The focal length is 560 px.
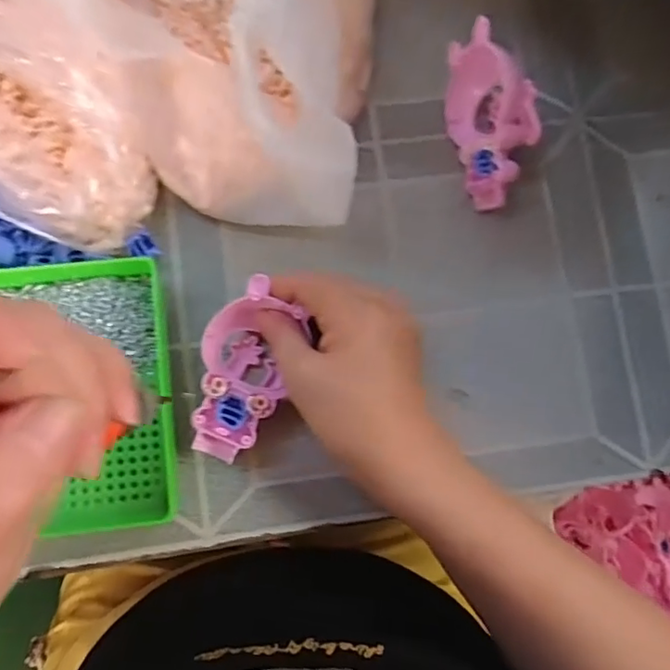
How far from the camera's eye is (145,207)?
1.127 feet

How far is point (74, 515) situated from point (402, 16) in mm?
384

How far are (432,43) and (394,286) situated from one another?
174mm

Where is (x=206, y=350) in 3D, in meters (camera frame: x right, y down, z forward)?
(-0.073, 0.009, 0.314)

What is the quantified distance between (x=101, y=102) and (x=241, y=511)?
0.789 feet

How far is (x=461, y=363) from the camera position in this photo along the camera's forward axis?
1.170ft

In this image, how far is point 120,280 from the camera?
1.065 ft

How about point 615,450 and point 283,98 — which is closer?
point 283,98

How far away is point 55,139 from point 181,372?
159 millimetres

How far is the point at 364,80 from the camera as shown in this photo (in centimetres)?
37.6

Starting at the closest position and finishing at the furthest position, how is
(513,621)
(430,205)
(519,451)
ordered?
(513,621)
(519,451)
(430,205)

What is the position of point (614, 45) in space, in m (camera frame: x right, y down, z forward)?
(0.191, -0.198, 0.403)

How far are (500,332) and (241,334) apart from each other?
6.50 inches

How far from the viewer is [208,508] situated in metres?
0.325

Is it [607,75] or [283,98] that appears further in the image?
[607,75]

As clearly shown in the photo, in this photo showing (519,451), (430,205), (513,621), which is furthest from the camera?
(430,205)

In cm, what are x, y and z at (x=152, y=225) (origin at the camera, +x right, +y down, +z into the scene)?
(-11.6, -6.9, 35.3)

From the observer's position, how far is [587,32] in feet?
1.335

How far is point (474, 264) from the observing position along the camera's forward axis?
37.1cm

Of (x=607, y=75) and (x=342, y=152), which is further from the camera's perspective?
(x=607, y=75)

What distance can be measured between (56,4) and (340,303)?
0.218m

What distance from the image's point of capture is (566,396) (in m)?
0.355

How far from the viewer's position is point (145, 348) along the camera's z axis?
325mm
